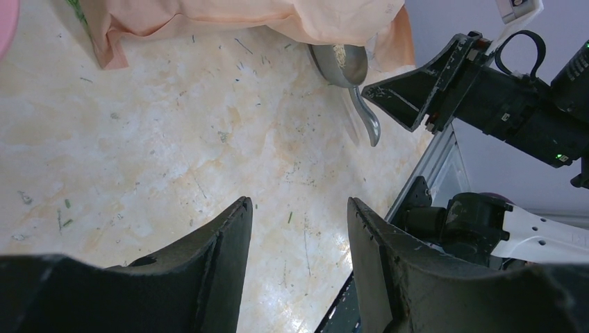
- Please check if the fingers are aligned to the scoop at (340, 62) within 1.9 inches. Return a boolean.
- false
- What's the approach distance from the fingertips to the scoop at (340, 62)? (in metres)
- The scoop at (340, 62) is 0.294 metres ahead.
